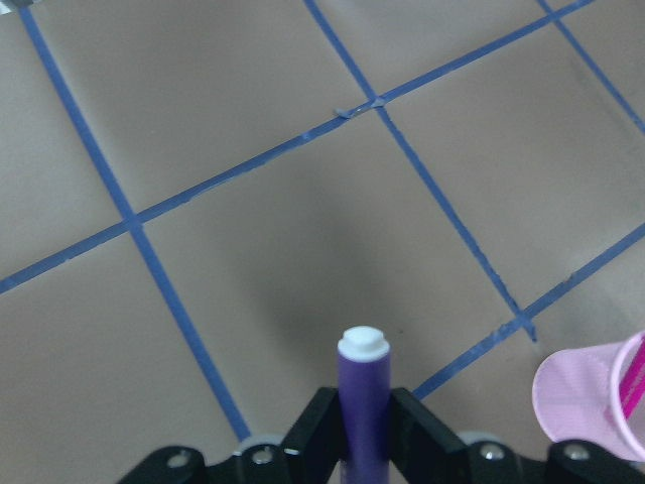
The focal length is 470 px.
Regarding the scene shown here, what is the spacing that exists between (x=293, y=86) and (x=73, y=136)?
199mm

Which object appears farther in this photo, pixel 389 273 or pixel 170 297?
pixel 389 273

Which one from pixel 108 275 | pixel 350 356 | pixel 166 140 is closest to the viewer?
pixel 350 356

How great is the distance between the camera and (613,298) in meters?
0.422

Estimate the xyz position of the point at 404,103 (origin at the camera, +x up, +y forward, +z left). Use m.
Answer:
(0.137, 0.455, -0.077)

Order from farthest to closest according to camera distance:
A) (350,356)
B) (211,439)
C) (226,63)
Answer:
(226,63) > (211,439) > (350,356)

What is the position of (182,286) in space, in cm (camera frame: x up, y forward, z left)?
(-3.4, 37.3, 11.3)

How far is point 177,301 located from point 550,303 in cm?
31.8

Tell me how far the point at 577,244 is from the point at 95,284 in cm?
42.1

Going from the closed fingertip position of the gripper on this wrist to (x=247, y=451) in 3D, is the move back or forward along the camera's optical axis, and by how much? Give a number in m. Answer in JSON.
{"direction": "back", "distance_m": 0.050}

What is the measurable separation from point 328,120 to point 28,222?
0.874ft

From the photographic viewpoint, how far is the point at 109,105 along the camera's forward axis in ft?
1.348

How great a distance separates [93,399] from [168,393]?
5.3 centimetres

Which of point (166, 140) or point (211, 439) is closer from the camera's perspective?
point (211, 439)

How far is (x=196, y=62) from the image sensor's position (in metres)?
0.436

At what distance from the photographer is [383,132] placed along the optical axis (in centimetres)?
44.2

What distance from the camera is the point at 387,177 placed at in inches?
16.83

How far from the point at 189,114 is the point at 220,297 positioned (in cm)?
17.0

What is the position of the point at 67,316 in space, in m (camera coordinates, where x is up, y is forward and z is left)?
(-0.055, 0.354, 0.196)

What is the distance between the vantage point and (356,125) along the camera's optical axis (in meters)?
0.440

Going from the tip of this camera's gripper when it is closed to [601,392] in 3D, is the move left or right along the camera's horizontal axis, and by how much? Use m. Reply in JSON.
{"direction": "right", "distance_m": 0.168}

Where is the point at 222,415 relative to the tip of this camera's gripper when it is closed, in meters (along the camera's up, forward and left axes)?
(-0.071, 0.188, 0.089)

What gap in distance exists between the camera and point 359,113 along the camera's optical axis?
44.5 cm

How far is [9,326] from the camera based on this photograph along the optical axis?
346 millimetres

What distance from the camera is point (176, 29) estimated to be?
1.457ft

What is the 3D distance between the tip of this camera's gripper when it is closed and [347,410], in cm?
2.0

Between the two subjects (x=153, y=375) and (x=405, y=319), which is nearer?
(x=153, y=375)
